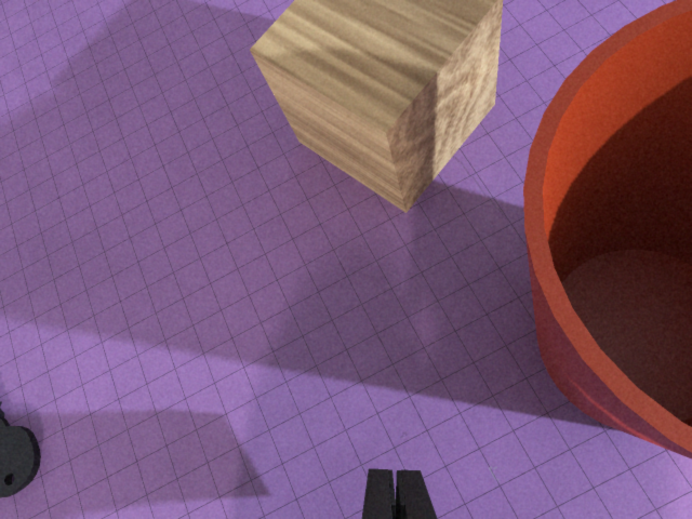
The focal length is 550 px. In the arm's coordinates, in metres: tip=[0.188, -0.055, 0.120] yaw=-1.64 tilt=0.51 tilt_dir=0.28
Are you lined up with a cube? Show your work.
Cube: at (384, 83)
Going straight down, the gripper lands at: (405, 499)
Gap right in the image: about -0.001 m
Gap up in the image: about 0.110 m
Image right, in the arm's axes = (cos(yaw), sin(yaw)) = (cos(-1.64), sin(-1.64)) = (-0.069, -0.998)
Image up, in the arm's axes = (-sin(yaw), cos(yaw)) = (0.998, -0.069)
Move = gap right * image right + gap up * image up = -0.001 * (-0.069, -0.998) + 0.110 * (0.998, -0.069) = (0.110, -0.007) m
New position = tip + move = (0.188, -0.055) + (0.110, -0.007) = (0.298, -0.062) m
Distance to move = sqrt(0.110^2 + (-0.007)^2) = 0.110 m
Lined up (within 0.02 m)? 0.110 >= 0.02, so no
